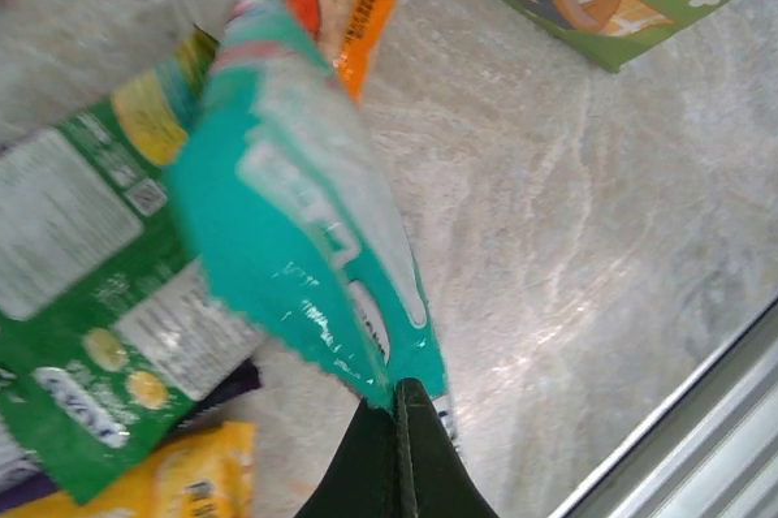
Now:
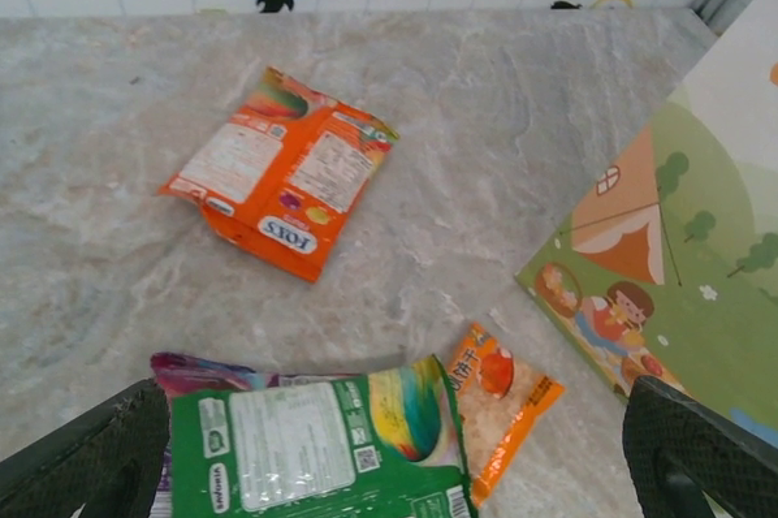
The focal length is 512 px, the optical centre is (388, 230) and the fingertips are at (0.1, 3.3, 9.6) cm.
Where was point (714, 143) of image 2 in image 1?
out of view
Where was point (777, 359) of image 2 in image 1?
out of view
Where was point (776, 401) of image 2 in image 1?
out of view
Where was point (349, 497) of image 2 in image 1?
[143, 250]
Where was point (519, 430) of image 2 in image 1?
[350, 78]
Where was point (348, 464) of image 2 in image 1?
[124, 213]
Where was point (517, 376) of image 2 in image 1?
[326, 9]
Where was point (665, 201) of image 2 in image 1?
out of view
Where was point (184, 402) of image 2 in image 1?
out of view
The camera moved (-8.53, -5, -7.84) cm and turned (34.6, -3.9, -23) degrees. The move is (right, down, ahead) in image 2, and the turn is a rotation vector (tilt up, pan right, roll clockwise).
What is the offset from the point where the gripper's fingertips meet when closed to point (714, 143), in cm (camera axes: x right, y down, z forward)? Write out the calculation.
Match in image 1: out of view, so can't triangulate
Estimated depth ≈ 24.0 cm
Right of the camera ≈ 15.5 cm
Down from the camera ≈ -4.1 cm
Offset = (right, down, depth) − fingertips = (15.5, -4.1, 24.0) − (0.1, 3.3, 9.6) = (15.4, -7.4, 14.4) cm
Would the fingertips close on that exact spot? no
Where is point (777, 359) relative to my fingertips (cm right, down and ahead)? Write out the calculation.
Match in image 1: out of view, so can't triangulate
Estimated depth ≈ 24.8 cm
Right of the camera ≈ 19.1 cm
Down from the camera ≈ 6.4 cm
Offset = (right, down, depth) − fingertips = (19.1, 6.4, 24.8) − (0.1, 3.3, 9.6) = (19.0, 3.1, 15.2) cm
Would the fingertips close on that exact spot? no
